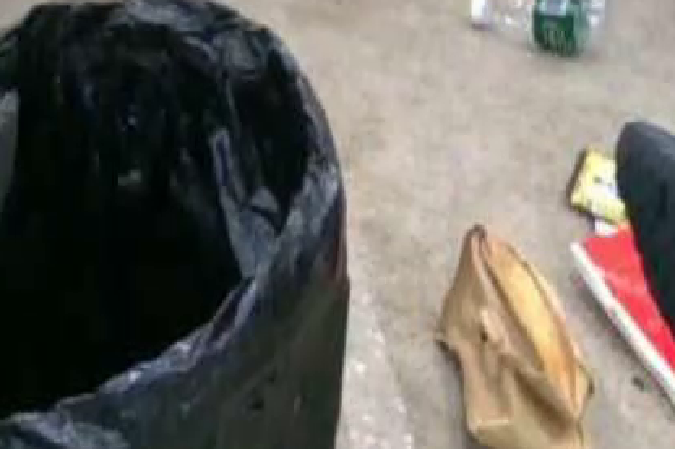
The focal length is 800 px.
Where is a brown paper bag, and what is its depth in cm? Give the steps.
Location: (500, 323)
Opposite edges: (462, 377), (572, 340)
Apparent size = √((572 − 462)² + (377 − 340)²) = 116 px
Actual size ≈ 8.4 cm
Distance = focal length × actual size / apparent size = 800 × 8.4 / 116 = 57.9 cm
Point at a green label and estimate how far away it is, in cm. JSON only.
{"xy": [560, 28], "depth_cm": 102.5}
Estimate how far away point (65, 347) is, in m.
0.481
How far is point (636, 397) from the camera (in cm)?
63.5
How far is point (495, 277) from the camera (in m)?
0.651
